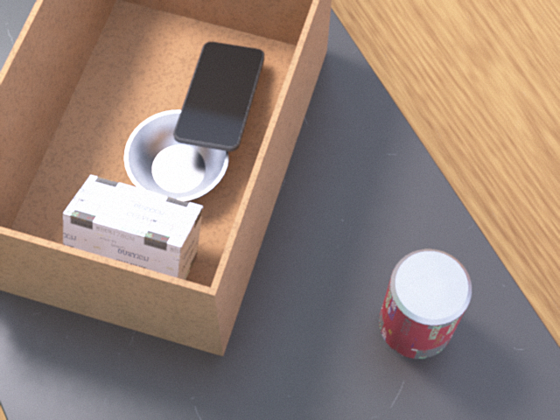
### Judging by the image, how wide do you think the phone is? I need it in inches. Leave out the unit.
2.8

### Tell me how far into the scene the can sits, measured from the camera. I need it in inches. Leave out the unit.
35.2

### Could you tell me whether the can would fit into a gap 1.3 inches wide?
No

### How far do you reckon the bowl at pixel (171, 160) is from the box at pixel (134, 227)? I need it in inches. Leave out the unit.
5.7

